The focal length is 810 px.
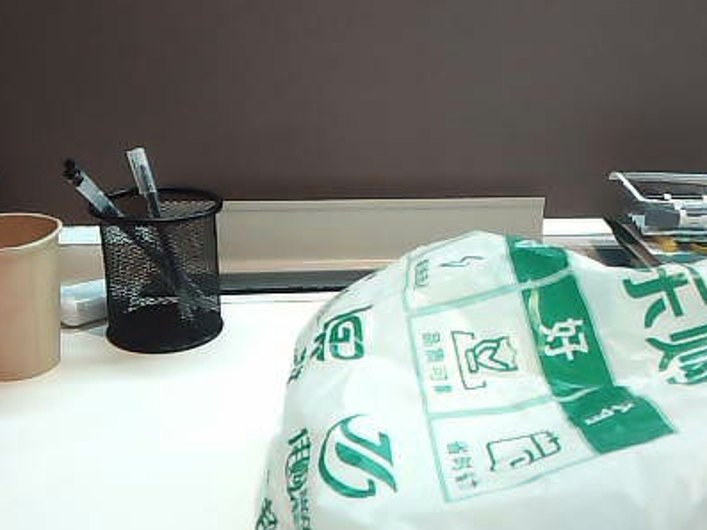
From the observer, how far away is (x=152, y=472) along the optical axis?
44.1 cm

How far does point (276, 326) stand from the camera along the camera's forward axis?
62.1 cm

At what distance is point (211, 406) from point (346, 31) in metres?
0.38

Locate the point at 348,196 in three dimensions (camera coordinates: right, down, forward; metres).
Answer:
(-0.005, -0.067, 0.785)

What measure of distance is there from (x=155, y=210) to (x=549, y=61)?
391 millimetres

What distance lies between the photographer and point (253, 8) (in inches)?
28.05

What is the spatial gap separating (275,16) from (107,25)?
14.3 cm

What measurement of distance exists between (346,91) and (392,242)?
0.15 m

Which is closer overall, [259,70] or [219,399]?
[219,399]

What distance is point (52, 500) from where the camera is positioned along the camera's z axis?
0.42 metres

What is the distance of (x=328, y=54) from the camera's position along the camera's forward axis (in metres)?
0.73

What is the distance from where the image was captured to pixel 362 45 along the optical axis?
733 millimetres

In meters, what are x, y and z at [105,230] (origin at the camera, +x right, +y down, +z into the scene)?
(-0.170, -0.024, 0.563)

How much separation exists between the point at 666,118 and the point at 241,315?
0.46m

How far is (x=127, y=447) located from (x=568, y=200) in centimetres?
51.7

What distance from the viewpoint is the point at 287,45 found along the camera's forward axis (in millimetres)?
727

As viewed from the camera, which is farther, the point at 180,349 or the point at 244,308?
the point at 244,308

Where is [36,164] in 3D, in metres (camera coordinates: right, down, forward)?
(-0.287, -0.091, 0.744)

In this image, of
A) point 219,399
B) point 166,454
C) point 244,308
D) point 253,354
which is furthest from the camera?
point 244,308

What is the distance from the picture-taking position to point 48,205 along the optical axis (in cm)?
75.9

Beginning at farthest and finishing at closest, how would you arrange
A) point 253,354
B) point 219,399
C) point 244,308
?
point 244,308, point 253,354, point 219,399

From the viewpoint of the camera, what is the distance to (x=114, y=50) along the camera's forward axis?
0.71 meters

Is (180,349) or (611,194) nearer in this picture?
(180,349)
